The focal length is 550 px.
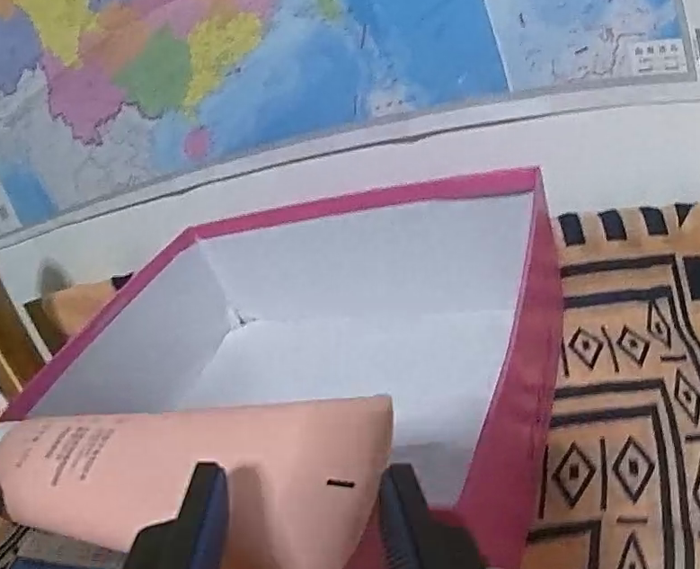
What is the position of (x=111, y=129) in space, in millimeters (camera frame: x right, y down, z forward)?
(-234, -160, 504)

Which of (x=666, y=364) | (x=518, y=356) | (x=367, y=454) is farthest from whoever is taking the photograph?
(x=666, y=364)

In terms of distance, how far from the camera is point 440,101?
14.78 inches

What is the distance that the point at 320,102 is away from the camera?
0.411m

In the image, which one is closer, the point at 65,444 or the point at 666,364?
the point at 65,444

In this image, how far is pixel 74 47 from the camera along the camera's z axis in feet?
1.522

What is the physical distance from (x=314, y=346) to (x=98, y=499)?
297mm

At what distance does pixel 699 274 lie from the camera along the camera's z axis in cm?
31.8

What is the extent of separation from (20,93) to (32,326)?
38.1 cm

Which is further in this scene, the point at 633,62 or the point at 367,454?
the point at 633,62

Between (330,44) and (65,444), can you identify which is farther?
(330,44)

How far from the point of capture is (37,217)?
631 mm

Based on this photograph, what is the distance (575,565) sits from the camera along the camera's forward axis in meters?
0.209

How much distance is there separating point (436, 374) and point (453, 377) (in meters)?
0.013

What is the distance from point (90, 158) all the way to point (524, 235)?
446 mm

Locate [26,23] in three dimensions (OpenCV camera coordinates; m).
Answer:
(-0.332, -0.289, 0.467)

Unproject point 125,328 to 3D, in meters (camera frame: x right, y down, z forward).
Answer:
(-0.166, 0.031, 0.385)

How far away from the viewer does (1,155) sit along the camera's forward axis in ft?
1.951

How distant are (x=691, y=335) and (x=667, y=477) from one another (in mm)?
121

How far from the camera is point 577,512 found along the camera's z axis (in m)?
0.235

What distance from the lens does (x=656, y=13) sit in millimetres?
282

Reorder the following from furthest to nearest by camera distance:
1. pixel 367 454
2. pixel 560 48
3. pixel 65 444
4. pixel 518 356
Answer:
pixel 560 48 > pixel 518 356 > pixel 65 444 > pixel 367 454

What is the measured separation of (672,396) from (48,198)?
664mm
